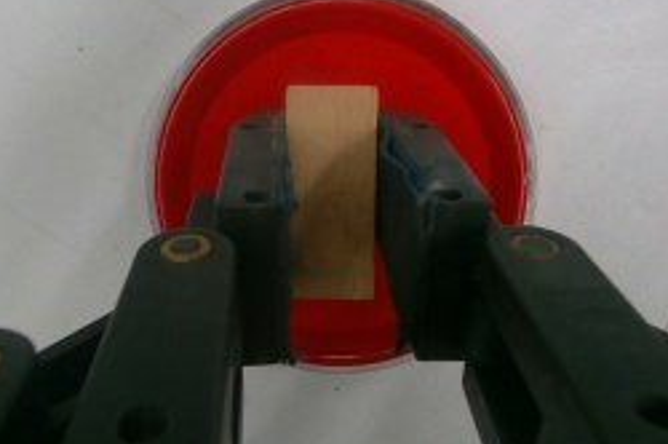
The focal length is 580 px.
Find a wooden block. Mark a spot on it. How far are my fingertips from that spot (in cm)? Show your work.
Where the fingertips would meet: pixel (325, 173), depth ~ 10.8 cm
Wooden block: pixel (332, 111), depth ~ 10.1 cm
Forward = object depth - fingertip depth = 10.1 - 10.8 = -0.7 cm
Right of the fingertips ~ 0.1 cm
Down from the fingertips ~ -1.1 cm
Distance = sqrt(forward**2 + right**2 + down**2) = sqrt((-0.7)**2 + 0.1**2 + (-1.1)**2) = 1.3 cm
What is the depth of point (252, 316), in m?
0.084
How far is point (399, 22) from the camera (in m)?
0.115
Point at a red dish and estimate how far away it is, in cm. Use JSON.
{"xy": [343, 33], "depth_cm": 11.8}
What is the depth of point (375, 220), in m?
0.105
